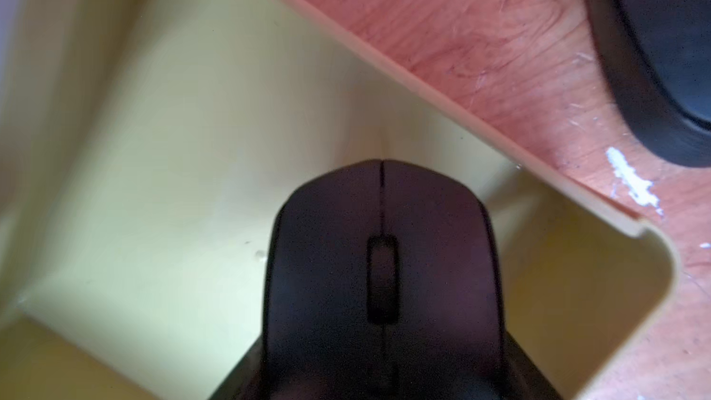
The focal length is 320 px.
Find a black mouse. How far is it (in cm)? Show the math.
Position in the image: (431, 360)
Edges: (264, 306), (501, 306)
Apparent size = 501 - 264 = 237 px
Actual size ~ 5.0 cm
Distance from the camera = focal length * actual size / apparent size = 320 * 5.0 / 237 = 6.8 cm
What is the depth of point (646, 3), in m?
0.098
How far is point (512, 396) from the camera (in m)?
0.064
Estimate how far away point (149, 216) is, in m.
0.148
